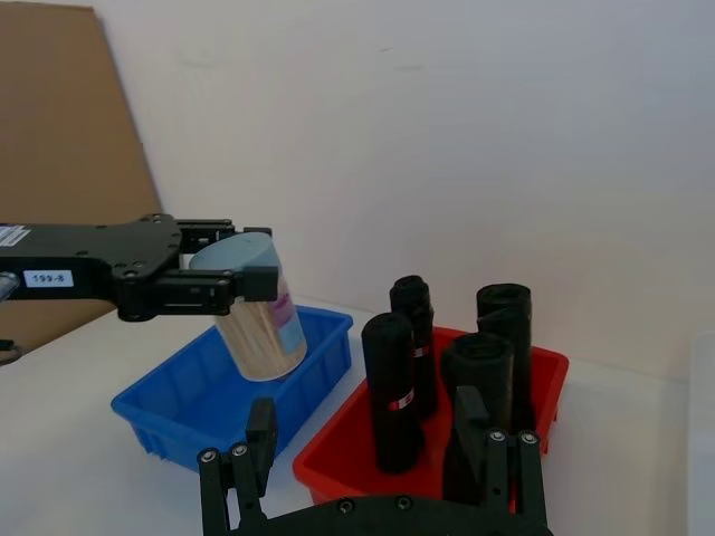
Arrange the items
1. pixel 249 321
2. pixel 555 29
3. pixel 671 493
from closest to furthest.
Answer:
pixel 249 321 < pixel 671 493 < pixel 555 29

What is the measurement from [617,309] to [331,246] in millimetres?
389

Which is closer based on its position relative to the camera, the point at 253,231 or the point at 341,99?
the point at 253,231

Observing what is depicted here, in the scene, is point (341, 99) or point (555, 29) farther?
point (341, 99)

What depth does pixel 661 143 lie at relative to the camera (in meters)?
0.395

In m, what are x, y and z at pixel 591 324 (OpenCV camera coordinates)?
(0.272, 0.064, 0.504)

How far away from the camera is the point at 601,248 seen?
462 mm

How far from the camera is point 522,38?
16.64 inches

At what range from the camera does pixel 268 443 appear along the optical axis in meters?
0.147

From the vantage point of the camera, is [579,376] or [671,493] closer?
[671,493]

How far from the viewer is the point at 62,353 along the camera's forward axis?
0.682m

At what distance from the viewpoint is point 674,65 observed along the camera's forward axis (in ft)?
1.207

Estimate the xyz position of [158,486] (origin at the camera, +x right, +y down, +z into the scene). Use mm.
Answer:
(-202, 223, 445)

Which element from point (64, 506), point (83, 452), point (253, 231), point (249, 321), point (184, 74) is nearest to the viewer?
point (249, 321)

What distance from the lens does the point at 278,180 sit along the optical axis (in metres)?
0.674

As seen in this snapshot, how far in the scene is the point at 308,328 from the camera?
1.923 ft

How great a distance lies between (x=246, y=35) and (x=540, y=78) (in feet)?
1.281

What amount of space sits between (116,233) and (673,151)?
17.82 inches

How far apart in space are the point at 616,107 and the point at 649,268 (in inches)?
6.50

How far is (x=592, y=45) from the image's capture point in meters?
0.394

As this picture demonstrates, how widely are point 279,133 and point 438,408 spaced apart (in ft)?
1.410

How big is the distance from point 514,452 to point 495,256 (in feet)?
1.388

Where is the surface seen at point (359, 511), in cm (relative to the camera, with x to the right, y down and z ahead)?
(0.1, 6.3, 11.2)
